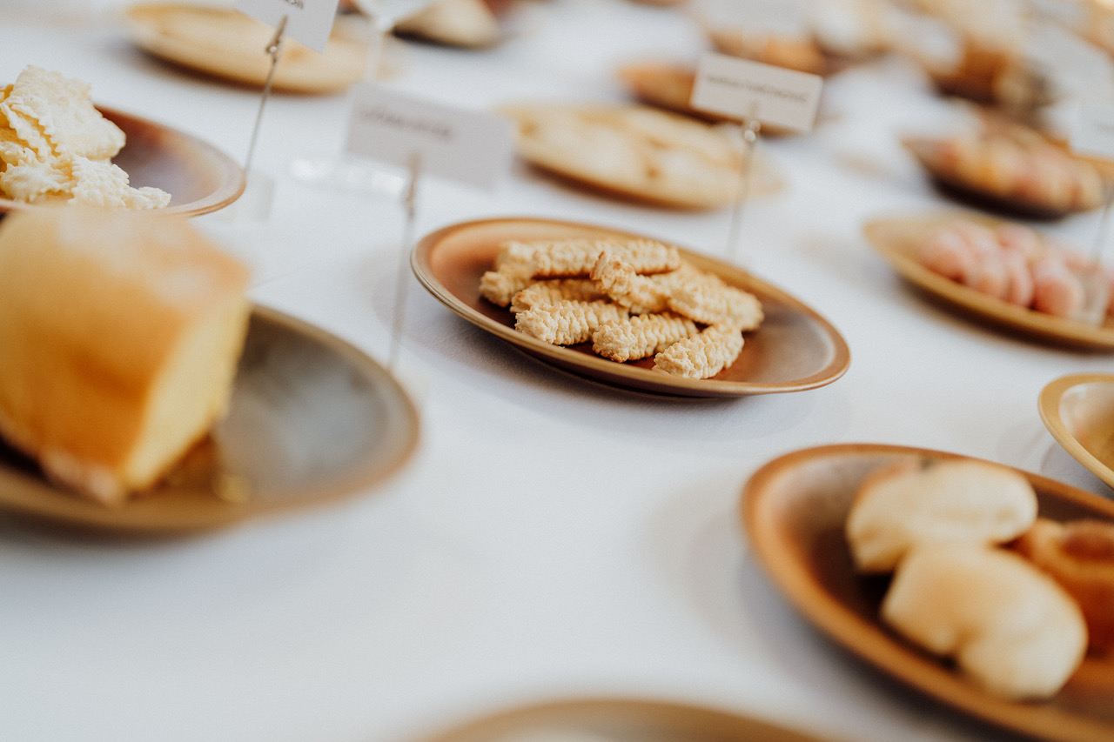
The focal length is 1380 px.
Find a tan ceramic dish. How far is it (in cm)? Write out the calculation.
Pixel: (755, 369)
Edge pixels: (411, 258), (846, 369)
Span in pixels = √((846 - 411)² + (369 - 258)²) = 449 px
Real span ≈ 22.8 cm
Depth = focal length · real span / span in pixels = 1380 · 22.8 / 449 = 70.1 cm
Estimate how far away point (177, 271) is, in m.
0.486
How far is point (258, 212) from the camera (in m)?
0.768
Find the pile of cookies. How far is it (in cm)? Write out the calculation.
Pixel: (623, 301)
Edge pixels: (487, 272), (754, 328)
Span in pixels = √((754 - 487)² + (328 - 272)²) = 273 px
Real span ≈ 13.6 cm
Depth = focal length · real span / span in pixels = 1380 · 13.6 / 273 = 68.7 cm
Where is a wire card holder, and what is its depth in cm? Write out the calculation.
Pixel: (422, 156)
Edge pixels: (393, 370), (429, 103)
Span in pixels = √((429 - 393)² + (370 - 103)²) = 269 px
Real span ≈ 12.0 cm
Depth = focal length · real span / span in pixels = 1380 · 12.0 / 269 = 61.6 cm
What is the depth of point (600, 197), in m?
0.971
